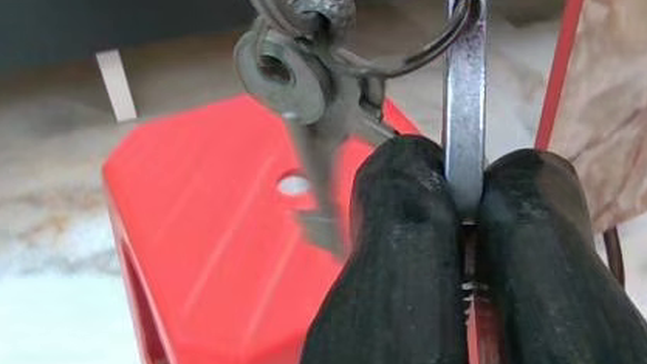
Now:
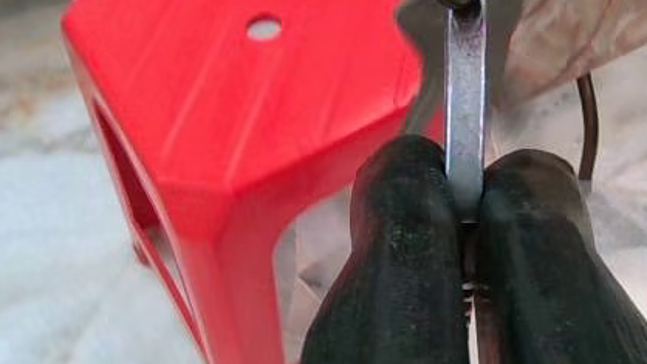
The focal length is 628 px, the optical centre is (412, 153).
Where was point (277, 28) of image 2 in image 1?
[308, 184]
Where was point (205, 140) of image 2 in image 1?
[226, 298]
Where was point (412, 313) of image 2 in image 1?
on the gripper
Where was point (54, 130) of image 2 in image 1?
[81, 250]
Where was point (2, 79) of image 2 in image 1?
[39, 196]
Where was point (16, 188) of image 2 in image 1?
[36, 307]
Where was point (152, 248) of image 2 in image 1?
out of view
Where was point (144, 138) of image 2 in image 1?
[167, 292]
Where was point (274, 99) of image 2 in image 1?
[298, 258]
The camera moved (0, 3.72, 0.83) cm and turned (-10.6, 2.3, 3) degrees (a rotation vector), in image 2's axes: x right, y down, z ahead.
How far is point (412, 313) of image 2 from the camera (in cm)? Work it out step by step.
In image 1: it moves with the camera, so can't triangulate
Depth by eye ≈ 6.2 cm
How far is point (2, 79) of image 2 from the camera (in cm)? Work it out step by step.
In image 1: (39, 196)
Lens distortion: too large to triangulate
Depth by eye ≈ 105.9 cm
